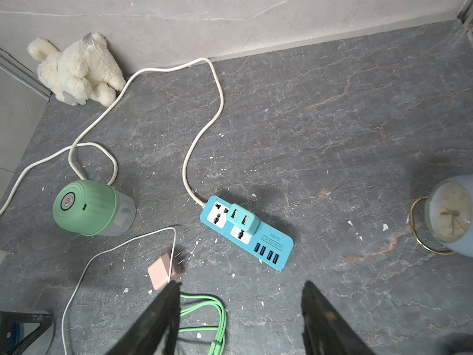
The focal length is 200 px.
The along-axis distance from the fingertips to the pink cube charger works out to 17.5 cm.
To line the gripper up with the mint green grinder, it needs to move 24.8 cm left.
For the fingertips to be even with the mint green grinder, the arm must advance 20.6 cm.
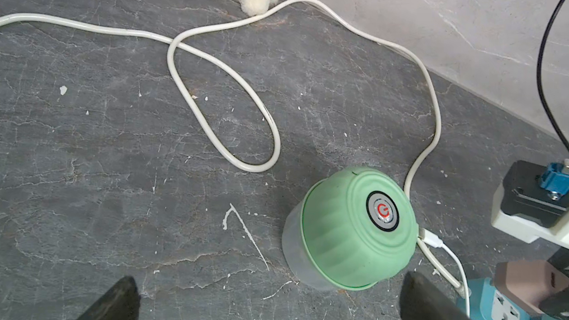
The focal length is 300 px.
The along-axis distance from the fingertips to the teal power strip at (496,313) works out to 14.0 cm.
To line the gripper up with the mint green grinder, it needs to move 5.6 cm right.
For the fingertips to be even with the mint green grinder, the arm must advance 9.8 cm.
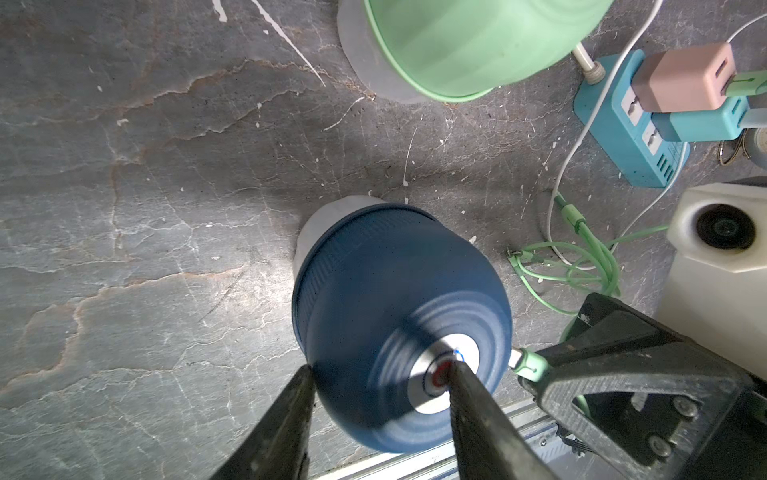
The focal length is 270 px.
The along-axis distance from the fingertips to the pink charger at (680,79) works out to 16.1 cm.
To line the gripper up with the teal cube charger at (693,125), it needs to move 26.5 cm right.
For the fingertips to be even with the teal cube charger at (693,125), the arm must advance 17.8 cm.
